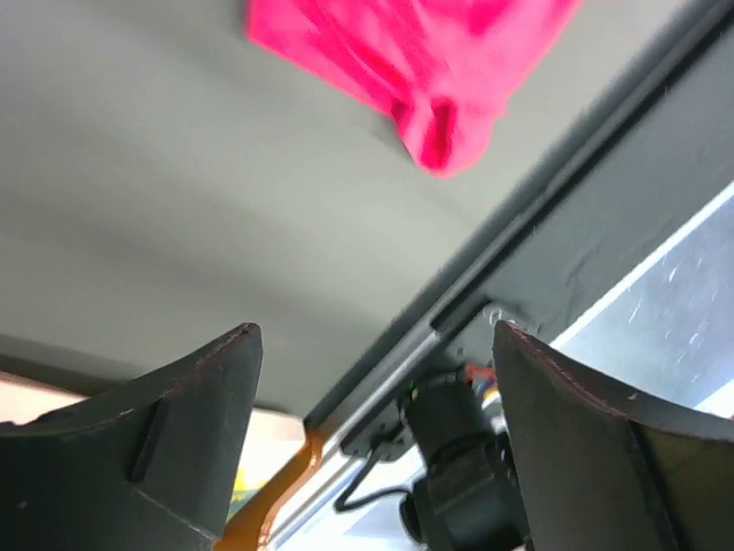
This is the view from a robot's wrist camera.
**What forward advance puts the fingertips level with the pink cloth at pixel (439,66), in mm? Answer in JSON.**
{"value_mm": 112}

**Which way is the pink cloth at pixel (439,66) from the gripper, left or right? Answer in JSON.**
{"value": "right"}

